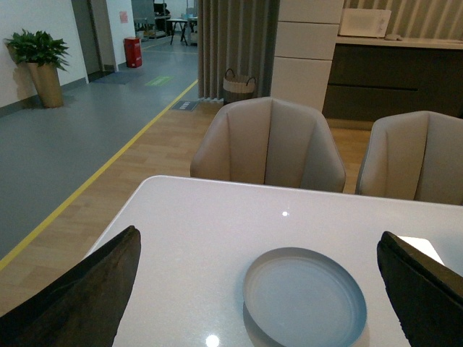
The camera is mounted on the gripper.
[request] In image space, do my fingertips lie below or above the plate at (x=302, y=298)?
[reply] The fingertips appear above the plate at (x=302, y=298) in the image.
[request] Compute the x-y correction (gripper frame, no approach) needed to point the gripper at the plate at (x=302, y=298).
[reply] The gripper should go 11.3 cm right and 35.2 cm down.
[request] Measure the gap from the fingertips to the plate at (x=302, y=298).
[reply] Distance from the fingertips to the plate at (x=302, y=298): 44.2 cm.
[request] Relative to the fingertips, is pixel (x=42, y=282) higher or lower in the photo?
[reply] Pixel (x=42, y=282) is lower in the photo.
